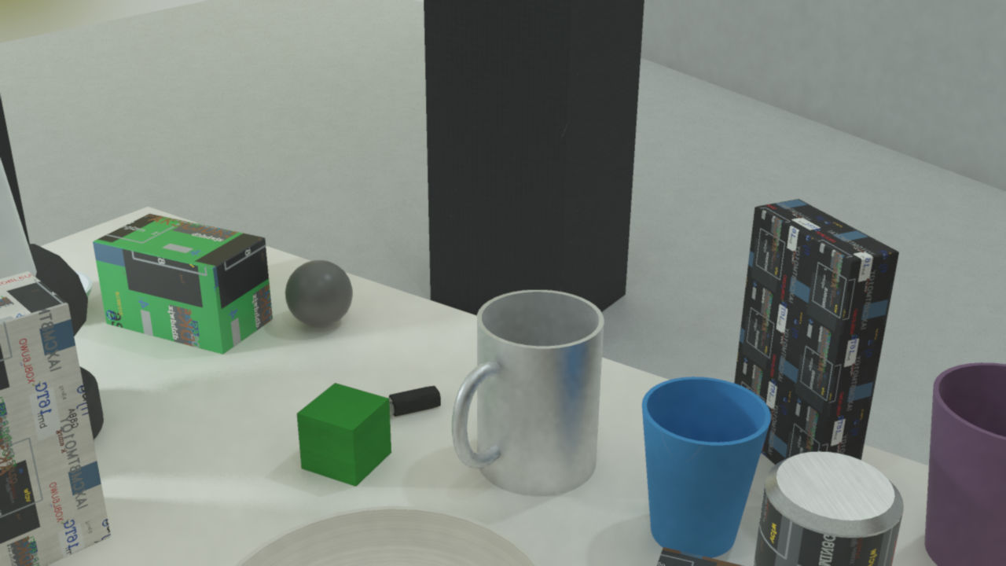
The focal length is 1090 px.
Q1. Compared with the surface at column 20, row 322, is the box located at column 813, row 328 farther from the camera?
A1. yes

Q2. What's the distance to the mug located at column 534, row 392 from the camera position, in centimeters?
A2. 68.2

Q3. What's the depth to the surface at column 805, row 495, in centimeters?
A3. 42.2

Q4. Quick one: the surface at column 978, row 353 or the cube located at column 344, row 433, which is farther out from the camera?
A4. surface at column 978, row 353

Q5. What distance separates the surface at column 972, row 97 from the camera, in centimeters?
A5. 349.6

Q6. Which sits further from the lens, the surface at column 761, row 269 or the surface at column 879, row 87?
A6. surface at column 879, row 87

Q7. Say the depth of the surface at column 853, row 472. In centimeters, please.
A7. 43.6

